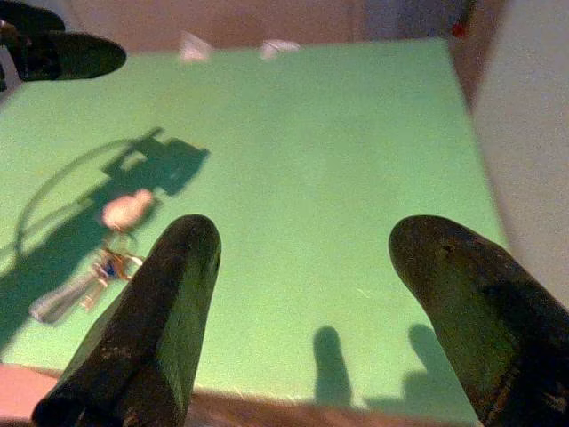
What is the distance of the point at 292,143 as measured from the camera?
1.152 feet

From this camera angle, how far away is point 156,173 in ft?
1.15

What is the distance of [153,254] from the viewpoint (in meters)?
0.08

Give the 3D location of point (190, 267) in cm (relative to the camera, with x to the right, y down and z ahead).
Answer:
(-2.1, 1.2, 7.7)

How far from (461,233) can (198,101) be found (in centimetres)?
38.8

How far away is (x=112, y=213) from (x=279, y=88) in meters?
0.23

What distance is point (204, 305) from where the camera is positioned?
86mm

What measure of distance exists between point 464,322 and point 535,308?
0.02 meters

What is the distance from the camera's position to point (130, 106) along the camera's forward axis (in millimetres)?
432

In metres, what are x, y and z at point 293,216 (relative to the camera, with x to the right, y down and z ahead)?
(0.005, 0.006, 0.295)

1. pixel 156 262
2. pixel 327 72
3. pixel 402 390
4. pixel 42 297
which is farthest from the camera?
pixel 327 72

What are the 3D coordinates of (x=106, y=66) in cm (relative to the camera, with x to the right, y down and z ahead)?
(-12.7, -10.0, 25.0)

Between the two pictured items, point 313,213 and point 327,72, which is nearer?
point 313,213

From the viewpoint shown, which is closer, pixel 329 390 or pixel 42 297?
pixel 329 390

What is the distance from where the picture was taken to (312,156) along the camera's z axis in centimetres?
33.7

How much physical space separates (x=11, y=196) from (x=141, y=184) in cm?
14.2

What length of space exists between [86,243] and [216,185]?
0.398ft

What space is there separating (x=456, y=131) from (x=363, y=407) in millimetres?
251

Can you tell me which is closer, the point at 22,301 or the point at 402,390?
the point at 402,390

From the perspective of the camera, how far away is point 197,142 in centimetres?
37.1

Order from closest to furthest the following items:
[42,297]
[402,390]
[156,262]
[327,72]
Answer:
1. [156,262]
2. [402,390]
3. [42,297]
4. [327,72]

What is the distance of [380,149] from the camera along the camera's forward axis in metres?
0.33

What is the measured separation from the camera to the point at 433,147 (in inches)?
12.75
